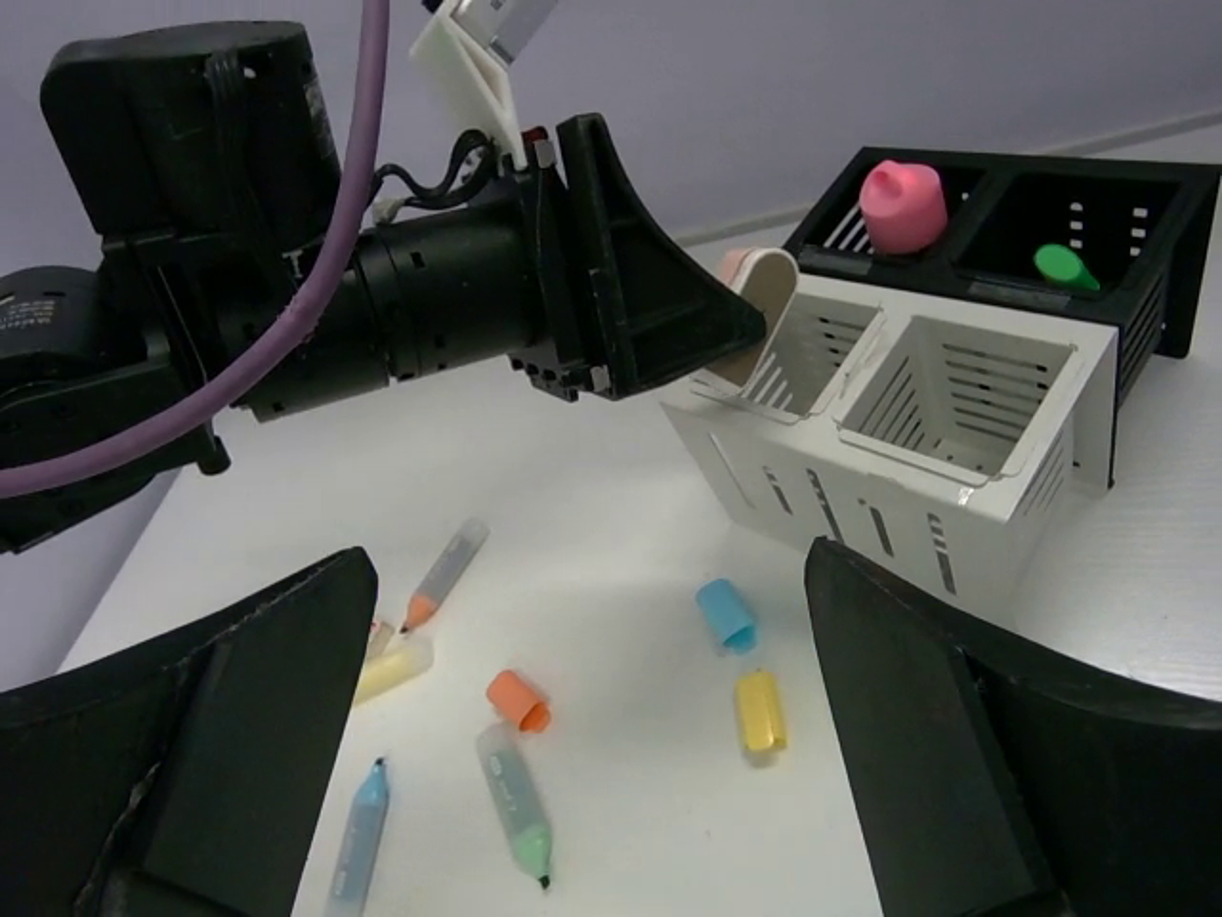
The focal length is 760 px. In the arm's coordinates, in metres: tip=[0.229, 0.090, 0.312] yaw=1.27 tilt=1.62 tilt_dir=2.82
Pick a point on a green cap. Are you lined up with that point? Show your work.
Green cap: pixel (1058, 262)
Spot straight below the gripper: (882, 897)
Error right in the picture: about 0.166 m
Error up in the picture: about 0.231 m
Picture right, in the arm's axes = (cos(yaw), sin(yaw)) = (cos(1.27), sin(1.27)) = (0.296, 0.955)
Picture up, in the arm's axes = (-sin(yaw), cos(yaw)) = (-0.955, 0.296)
Move = error right * picture right + error up * picture up = 0.166 * (0.296, 0.955) + 0.231 * (-0.955, 0.296) = (-0.171, 0.227) m
Target = tip + move = (0.229, 0.090) + (-0.171, 0.227) = (0.058, 0.317) m
Distance to move = sqrt((-0.171)^2 + 0.227^2) = 0.284 m
Lined up (within 0.02 m)? 0.284 >= 0.02, so no
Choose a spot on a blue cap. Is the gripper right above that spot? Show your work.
Blue cap: pixel (728, 616)
Spot straight below the gripper: (882, 897)
Error right in the picture: about -0.050 m
Error up in the picture: about 0.151 m
Picture right, in the arm's axes = (cos(yaw), sin(yaw)) = (cos(1.27), sin(1.27)) = (0.296, 0.955)
Picture up, in the arm's axes = (-sin(yaw), cos(yaw)) = (-0.955, 0.296)
Move = error right * picture right + error up * picture up = -0.050 * (0.296, 0.955) + 0.151 * (-0.955, 0.296) = (-0.159, -0.003) m
Target = tip + move = (0.229, 0.090) + (-0.159, -0.003) = (0.070, 0.087) m
Distance to move = sqrt((-0.159)^2 + (-0.003)^2) = 0.159 m
Lined up (within 0.02 m)? 0.159 >= 0.02, so no
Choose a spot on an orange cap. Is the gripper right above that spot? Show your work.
Orange cap: pixel (510, 696)
Spot straight below the gripper: (882, 897)
Error right in the picture: about -0.197 m
Error up in the picture: about 0.130 m
Picture right, in the arm's axes = (cos(yaw), sin(yaw)) = (cos(1.27), sin(1.27)) = (0.296, 0.955)
Picture up, in the arm's axes = (-sin(yaw), cos(yaw)) = (-0.955, 0.296)
Move = error right * picture right + error up * picture up = -0.197 * (0.296, 0.955) + 0.130 * (-0.955, 0.296) = (-0.182, -0.150) m
Target = tip + move = (0.229, 0.090) + (-0.182, -0.150) = (0.047, -0.060) m
Distance to move = sqrt((-0.182)^2 + (-0.150)^2) = 0.236 m
Lined up (within 0.02 m)? 0.236 >= 0.02, so no
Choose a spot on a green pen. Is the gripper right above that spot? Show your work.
Green pen: pixel (516, 797)
Spot straight below the gripper: (882, 897)
Error right in the picture: about -0.192 m
Error up in the picture: about 0.069 m
Picture right, in the arm's axes = (cos(yaw), sin(yaw)) = (cos(1.27), sin(1.27)) = (0.296, 0.955)
Picture up, in the arm's axes = (-sin(yaw), cos(yaw)) = (-0.955, 0.296)
Move = error right * picture right + error up * picture up = -0.192 * (0.296, 0.955) + 0.069 * (-0.955, 0.296) = (-0.123, -0.163) m
Target = tip + move = (0.229, 0.090) + (-0.123, -0.163) = (0.106, -0.073) m
Distance to move = sqrt((-0.123)^2 + (-0.163)^2) = 0.204 m
Lined up (within 0.02 m)? 0.204 >= 0.02, so no
